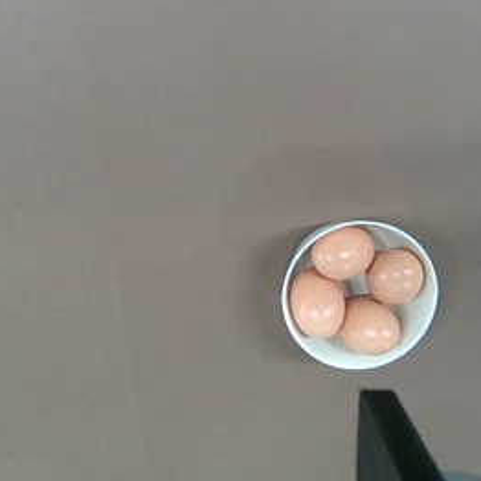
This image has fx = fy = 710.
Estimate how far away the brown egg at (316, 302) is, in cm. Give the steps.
Real size ≈ 4.8 cm
Opposite edges: (316, 272), (316, 336)
Size in pixels = 336 - 272 = 64 px
Depth = focal length * real size / size in pixels = 710 * 4.8 / 64 = 53.2 cm
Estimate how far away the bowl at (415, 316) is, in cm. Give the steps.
Real size ≈ 11.8 cm
Opposite edges: (281, 295), (437, 295)
Size in pixels = 437 - 281 = 156 px
Depth = focal length * real size / size in pixels = 710 * 11.8 / 156 = 53.7 cm
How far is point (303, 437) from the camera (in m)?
0.603
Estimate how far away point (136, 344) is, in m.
0.587
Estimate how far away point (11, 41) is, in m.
0.546
